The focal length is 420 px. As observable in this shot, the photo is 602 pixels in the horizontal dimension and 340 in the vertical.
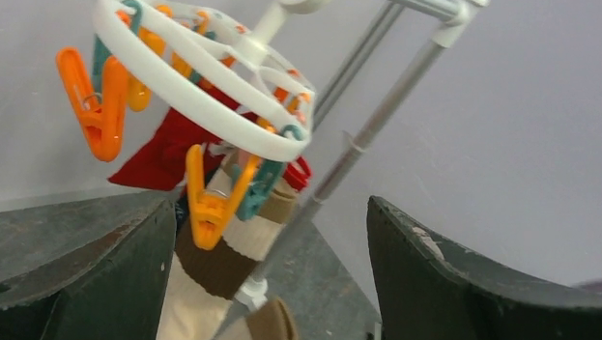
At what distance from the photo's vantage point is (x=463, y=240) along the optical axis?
0.79 metres

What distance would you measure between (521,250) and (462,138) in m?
0.21

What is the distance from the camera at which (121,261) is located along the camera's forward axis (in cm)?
9.2

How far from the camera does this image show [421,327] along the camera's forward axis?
9.5 centimetres

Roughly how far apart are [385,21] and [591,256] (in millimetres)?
533

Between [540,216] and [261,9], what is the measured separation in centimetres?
56.3

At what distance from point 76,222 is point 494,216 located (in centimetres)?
70.0

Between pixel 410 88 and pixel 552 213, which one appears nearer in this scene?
pixel 410 88

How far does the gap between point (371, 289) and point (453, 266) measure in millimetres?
847

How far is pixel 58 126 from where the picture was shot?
0.58 metres

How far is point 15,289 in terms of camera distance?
71 mm

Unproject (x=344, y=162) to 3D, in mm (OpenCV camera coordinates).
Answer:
(55, -10, 541)

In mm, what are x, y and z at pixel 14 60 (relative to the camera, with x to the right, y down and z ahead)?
(-342, -131, 471)

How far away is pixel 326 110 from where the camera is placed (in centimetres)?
94.9

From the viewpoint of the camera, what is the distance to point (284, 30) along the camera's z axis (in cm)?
71.0

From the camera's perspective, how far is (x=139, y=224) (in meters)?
0.11

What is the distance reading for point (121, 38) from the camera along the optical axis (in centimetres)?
18.7

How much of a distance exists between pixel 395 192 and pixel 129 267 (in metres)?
0.80

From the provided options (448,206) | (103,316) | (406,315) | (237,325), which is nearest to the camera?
(103,316)

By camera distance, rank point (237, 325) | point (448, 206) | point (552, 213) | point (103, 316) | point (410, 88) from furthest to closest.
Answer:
point (448, 206)
point (552, 213)
point (410, 88)
point (237, 325)
point (103, 316)

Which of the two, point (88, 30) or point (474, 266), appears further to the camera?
point (88, 30)

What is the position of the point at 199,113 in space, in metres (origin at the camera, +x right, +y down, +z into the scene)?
(-0.048, -0.027, 0.194)

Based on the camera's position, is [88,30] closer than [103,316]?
No
